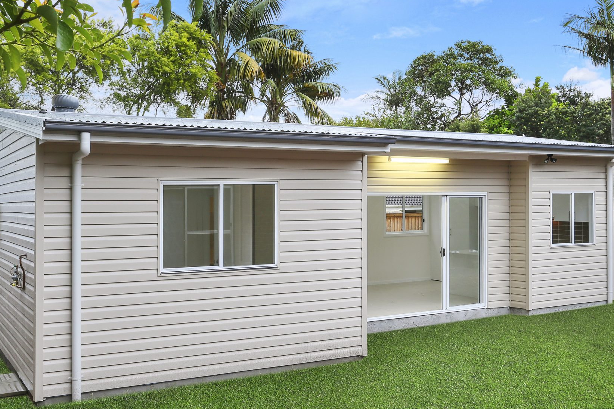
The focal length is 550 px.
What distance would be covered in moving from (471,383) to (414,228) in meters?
6.88

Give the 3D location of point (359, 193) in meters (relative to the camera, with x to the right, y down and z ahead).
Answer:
(0.60, -0.12, 6.32)

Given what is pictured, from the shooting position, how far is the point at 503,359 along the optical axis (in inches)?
241

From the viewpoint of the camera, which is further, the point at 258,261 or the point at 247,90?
the point at 247,90

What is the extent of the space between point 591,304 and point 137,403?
734 cm

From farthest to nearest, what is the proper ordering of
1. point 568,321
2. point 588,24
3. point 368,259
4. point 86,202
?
point 588,24 > point 368,259 > point 568,321 > point 86,202

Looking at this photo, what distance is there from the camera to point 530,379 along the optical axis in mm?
5410

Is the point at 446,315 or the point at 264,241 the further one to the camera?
the point at 446,315

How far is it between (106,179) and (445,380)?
12.3ft

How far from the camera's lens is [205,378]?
5427 millimetres

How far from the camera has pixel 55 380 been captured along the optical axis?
484 centimetres

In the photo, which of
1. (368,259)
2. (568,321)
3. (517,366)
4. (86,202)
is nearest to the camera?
(86,202)

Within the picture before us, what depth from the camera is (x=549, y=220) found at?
333 inches

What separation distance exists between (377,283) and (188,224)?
21.7ft

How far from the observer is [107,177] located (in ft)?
16.6

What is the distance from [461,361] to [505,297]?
2.76m

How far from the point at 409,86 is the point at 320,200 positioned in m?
25.0

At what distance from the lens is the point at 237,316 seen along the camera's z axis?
560 centimetres

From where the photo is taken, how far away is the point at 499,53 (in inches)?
1136

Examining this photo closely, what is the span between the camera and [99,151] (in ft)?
16.5

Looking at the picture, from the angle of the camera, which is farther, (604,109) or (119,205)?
(604,109)

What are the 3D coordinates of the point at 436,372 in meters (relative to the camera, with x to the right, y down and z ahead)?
(1.32, 1.72, 5.64)

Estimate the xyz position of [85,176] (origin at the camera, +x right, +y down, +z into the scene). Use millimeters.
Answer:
(-2002, -251, 4970)
